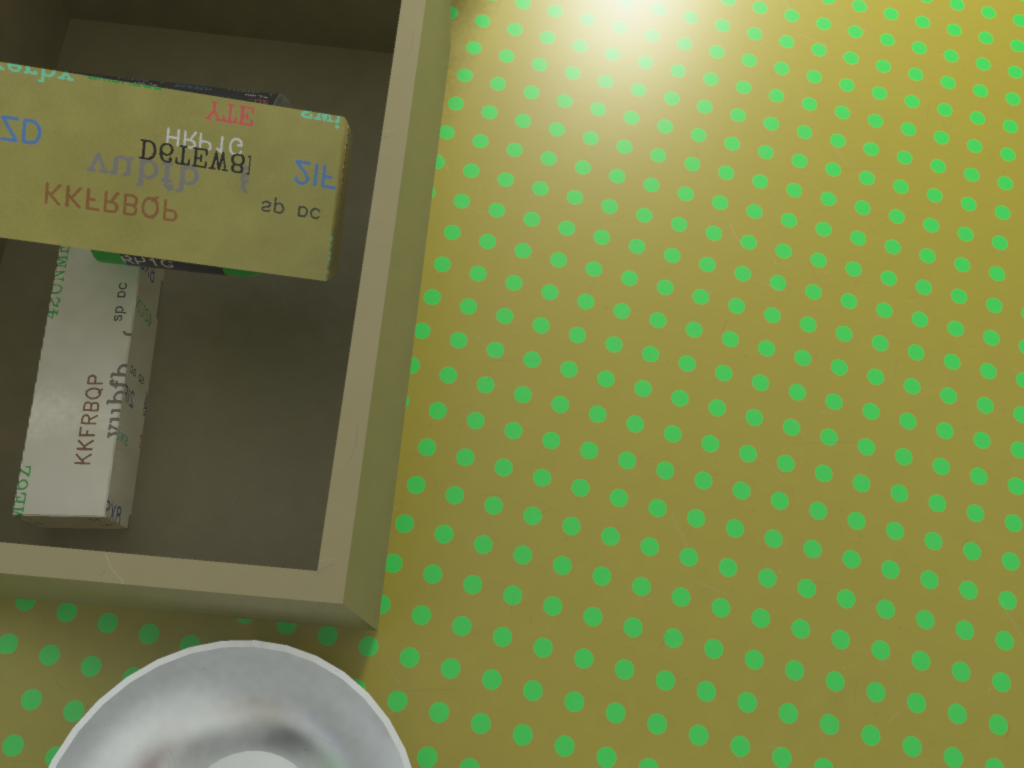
**Does the box near x=90, y=395 sit beyond the 20 cm mark from the camera? Format: JSON**
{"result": true}

**From where this photo was taken, how far away is pixel x=283, y=453, in cm? Format: JSON**
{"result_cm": 52.4}

**What distance is pixel x=653, y=255 from the camera at, in cm? Format: JSON**
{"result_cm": 58.1}

**For this photo, is pixel x=177, y=356 or pixel x=901, y=3 closer to the camera? Format: JSON**
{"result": "pixel x=177, y=356"}

**How far does the camera sit from pixel x=226, y=73, in cm? Format: JSON**
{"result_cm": 60.0}

**Give the depth of pixel x=878, y=532 relative to the camera. [cm] Format: JSON**
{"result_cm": 53.4}

**What's the camera's distance to pixel x=626, y=150, in cm? Format: JSON**
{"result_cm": 60.4}

